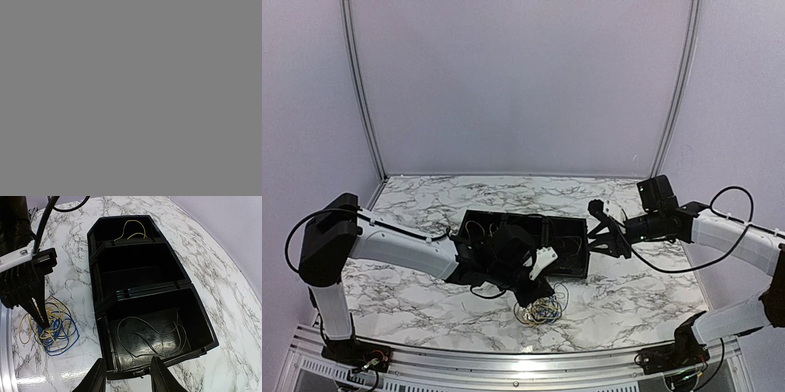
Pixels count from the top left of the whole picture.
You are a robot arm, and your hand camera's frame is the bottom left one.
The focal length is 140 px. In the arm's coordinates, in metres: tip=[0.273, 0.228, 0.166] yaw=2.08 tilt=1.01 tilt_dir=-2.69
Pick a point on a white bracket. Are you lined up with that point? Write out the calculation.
White bracket: at (16, 261)
Going straight down, the gripper lands at: (120, 368)
Error right in the picture ≈ -0.099 m
Error up in the picture ≈ 0.068 m
Picture right, in the arm's axes = (cos(yaw), sin(yaw)) = (cos(2.08), sin(2.08)) = (-0.487, 0.873)
Picture up, in the arm's axes = (-sin(yaw), cos(yaw)) = (-0.873, -0.487)
Move = error right × picture right + error up × picture up = -0.099 × (-0.487, 0.873) + 0.068 × (-0.873, -0.487) = (-0.011, -0.120) m
Goal = tip + move = (0.273, 0.228) + (-0.011, -0.120) = (0.262, 0.108) m
Distance to move = √((-0.011)² + (-0.120)²) = 0.121 m
Lined up (within 0.02 m)? 0.121 ≥ 0.02, so no
